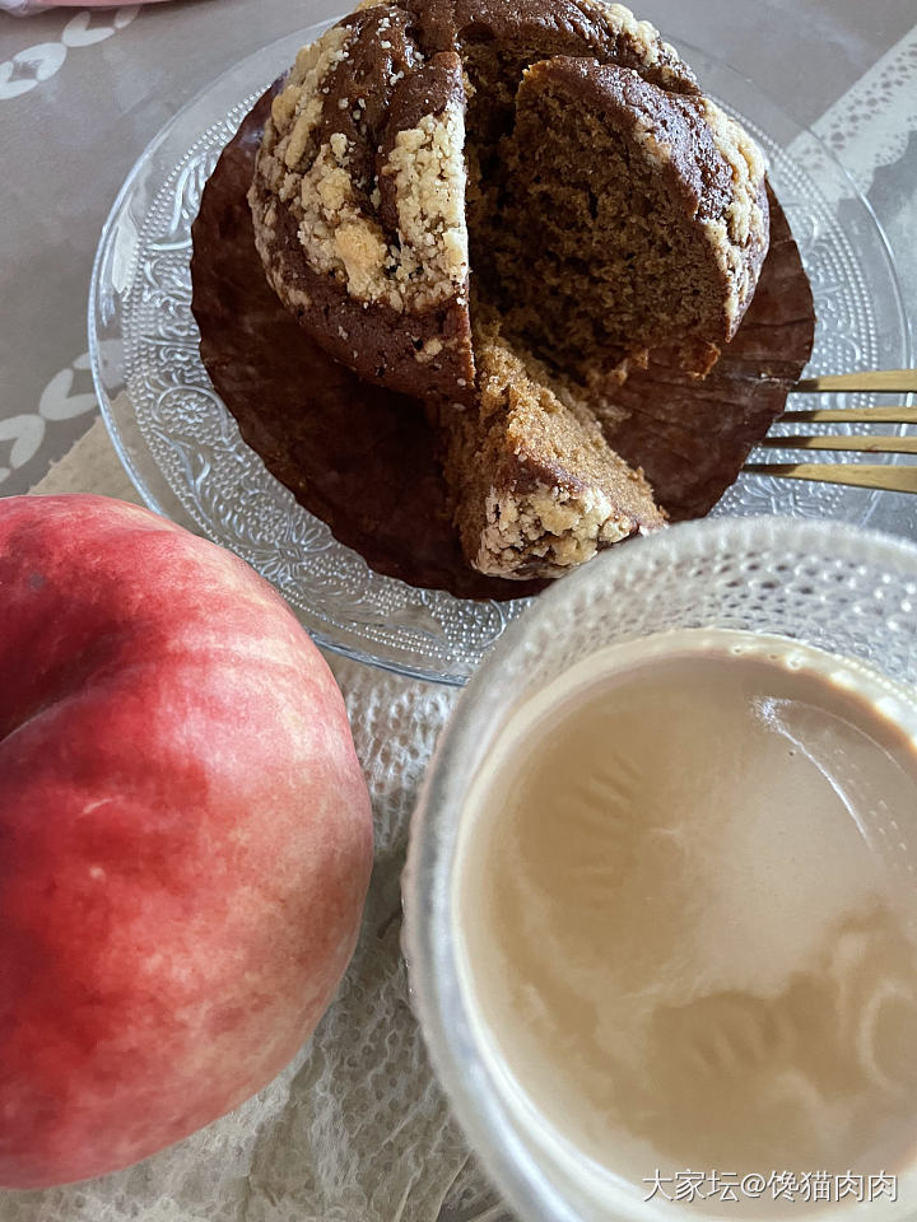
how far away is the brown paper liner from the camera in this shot 311 mm
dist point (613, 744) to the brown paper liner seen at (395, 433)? 92 mm
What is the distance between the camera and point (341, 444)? 308 mm
